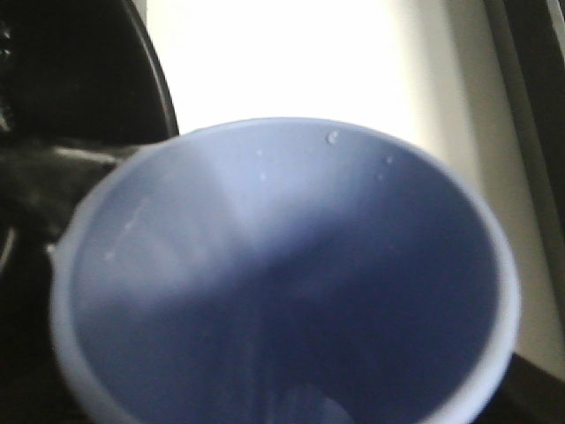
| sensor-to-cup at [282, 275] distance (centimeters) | 13 |
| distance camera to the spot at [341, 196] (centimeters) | 12 |
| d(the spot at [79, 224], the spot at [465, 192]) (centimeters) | 8 |
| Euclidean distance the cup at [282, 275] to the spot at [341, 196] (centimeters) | 3 |
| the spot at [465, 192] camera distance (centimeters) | 9 |
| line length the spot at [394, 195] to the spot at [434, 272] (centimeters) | 2 |
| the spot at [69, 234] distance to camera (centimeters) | 8 |
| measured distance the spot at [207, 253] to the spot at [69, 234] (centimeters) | 4 |
